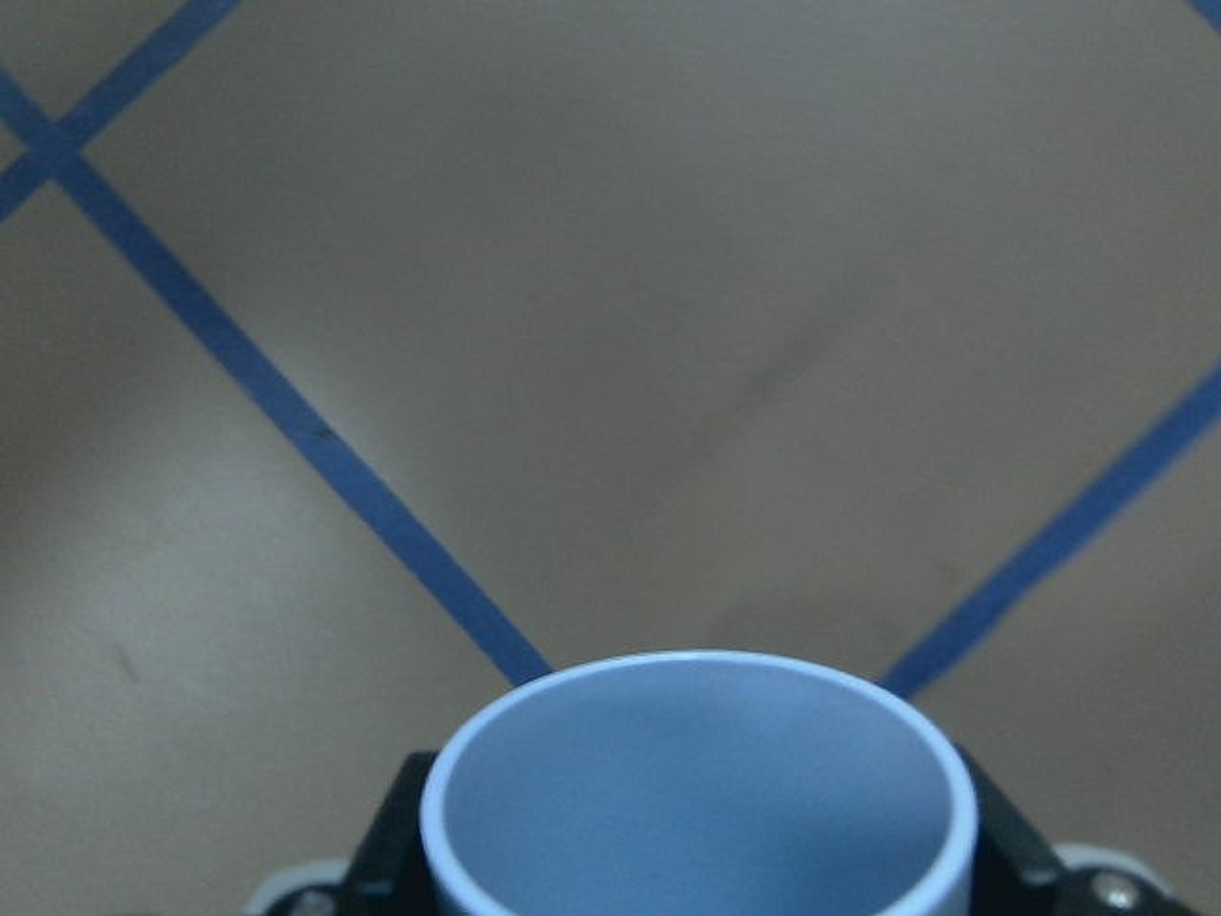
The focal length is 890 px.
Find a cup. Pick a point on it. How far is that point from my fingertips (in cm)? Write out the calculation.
Where the fingertips would meet: at (680, 780), depth: about 16.0 cm
Cup: at (668, 783), depth: about 16.1 cm
Ahead = object depth - fingertip depth = 16.1 - 16.0 = 0.1 cm
Right of the fingertips: about -0.2 cm
Down from the fingertips: about 0.1 cm
Total distance = sqrt(ahead^2 + right^2 + down^2) = sqrt(0.1^2 + (-0.2)^2 + 0.1^2) = 0.2 cm
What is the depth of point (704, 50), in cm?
22.5
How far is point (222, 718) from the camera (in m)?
0.221
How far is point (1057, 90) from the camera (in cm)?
22.2
